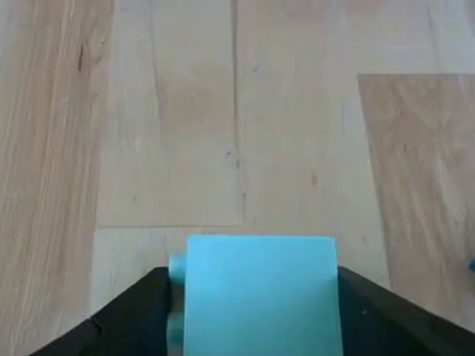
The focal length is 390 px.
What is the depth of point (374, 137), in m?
0.130
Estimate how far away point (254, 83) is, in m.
0.135
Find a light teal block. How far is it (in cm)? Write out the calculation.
Position in the image: (261, 314)
Opposite edges: (185, 300), (336, 300)
Size in pixels = 336 - 185 = 151 px
True size ≈ 3.7 cm
Depth = focal length * true size / size in pixels = 390 * 3.7 / 151 = 9.6 cm
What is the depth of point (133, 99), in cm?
13.2
